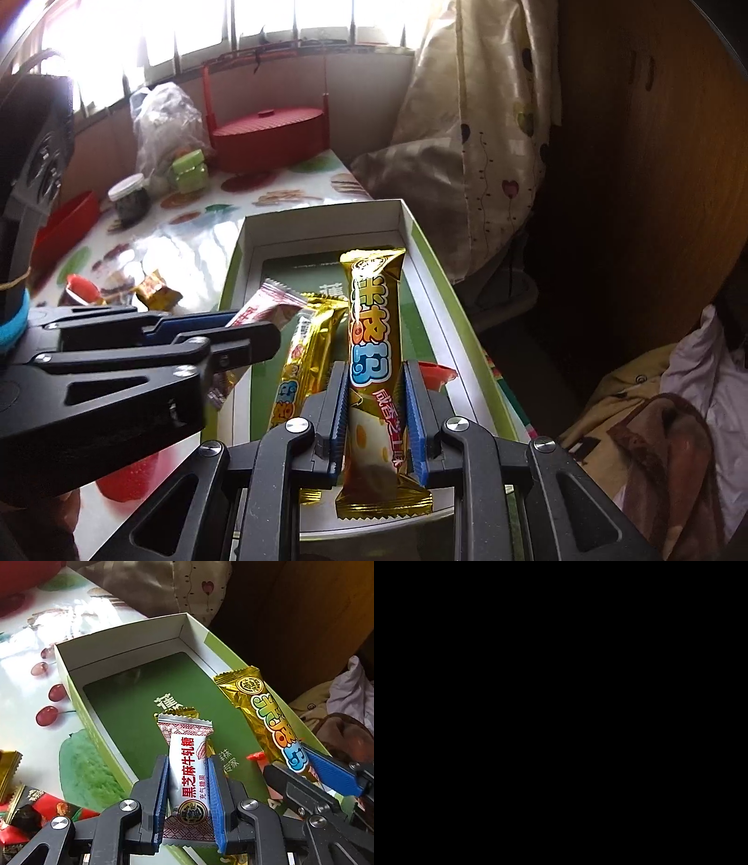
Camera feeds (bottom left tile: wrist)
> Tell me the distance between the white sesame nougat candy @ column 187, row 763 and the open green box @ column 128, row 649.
15.1 centimeters.
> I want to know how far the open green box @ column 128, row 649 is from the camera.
21.8 centimeters.
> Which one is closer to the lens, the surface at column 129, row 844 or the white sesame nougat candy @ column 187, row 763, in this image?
The surface at column 129, row 844.
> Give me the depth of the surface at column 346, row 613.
58.8 centimeters.
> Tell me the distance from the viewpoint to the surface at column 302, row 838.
6.4 centimeters.
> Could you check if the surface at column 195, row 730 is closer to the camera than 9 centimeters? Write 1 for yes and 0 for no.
0
